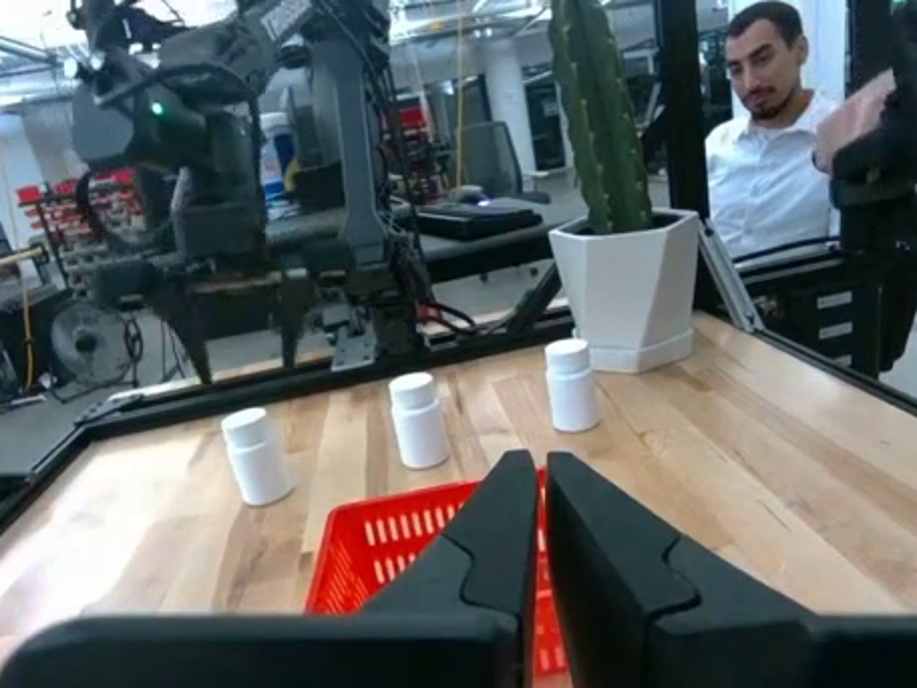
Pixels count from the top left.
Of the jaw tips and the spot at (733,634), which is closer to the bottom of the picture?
the spot at (733,634)

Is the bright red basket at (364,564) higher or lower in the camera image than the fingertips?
lower

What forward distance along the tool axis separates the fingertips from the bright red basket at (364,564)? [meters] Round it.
0.19

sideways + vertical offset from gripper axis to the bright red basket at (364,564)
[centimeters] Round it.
left: 7, then down: 16

